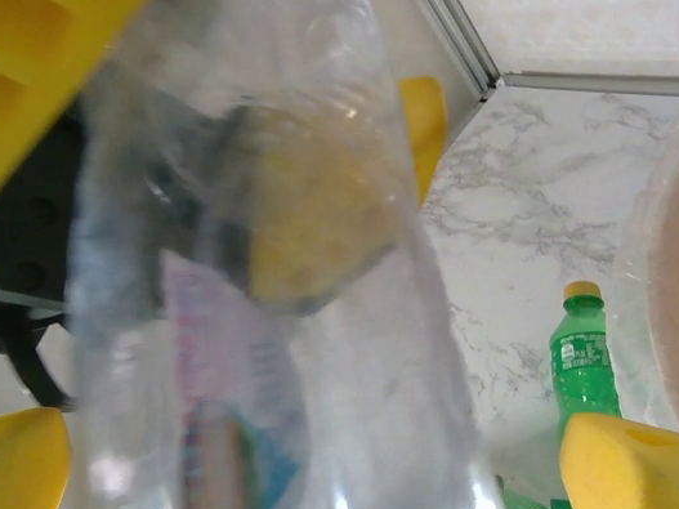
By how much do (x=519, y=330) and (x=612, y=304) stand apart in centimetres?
37.2

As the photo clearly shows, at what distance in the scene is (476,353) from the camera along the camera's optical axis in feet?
1.76

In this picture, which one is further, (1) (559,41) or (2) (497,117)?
(2) (497,117)

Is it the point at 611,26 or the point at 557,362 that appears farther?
the point at 611,26

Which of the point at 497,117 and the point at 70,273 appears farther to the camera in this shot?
the point at 497,117

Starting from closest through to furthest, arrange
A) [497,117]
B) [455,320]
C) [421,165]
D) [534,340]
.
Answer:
[421,165], [534,340], [455,320], [497,117]

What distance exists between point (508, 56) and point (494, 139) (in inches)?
6.22

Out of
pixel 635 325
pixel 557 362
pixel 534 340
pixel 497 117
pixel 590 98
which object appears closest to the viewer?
pixel 635 325

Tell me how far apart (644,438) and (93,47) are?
98 mm

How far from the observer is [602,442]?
3.31 inches

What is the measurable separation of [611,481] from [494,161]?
25.36 inches

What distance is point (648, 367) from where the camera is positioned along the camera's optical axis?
147 millimetres

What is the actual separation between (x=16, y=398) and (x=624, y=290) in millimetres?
661

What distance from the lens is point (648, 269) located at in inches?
6.43

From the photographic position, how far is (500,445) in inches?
18.36

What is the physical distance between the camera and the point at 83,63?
0.206 ft

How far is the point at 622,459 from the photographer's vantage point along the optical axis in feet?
0.26

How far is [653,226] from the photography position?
171mm

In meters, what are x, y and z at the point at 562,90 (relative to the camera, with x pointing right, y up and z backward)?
(0.297, 0.219, -0.685)

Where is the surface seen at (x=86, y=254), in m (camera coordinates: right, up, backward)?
(-0.056, 0.000, -0.109)

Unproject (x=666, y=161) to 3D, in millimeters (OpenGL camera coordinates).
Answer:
(114, 32, -180)

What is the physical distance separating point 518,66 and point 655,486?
2.631 feet

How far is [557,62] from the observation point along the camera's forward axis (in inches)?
27.87
